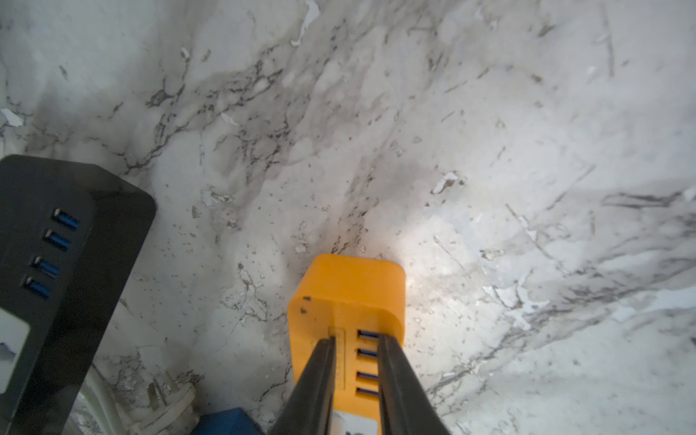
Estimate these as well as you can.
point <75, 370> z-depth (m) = 0.13
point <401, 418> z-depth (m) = 0.06
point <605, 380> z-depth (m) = 0.12
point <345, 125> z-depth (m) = 0.10
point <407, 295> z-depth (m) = 0.12
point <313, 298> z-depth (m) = 0.10
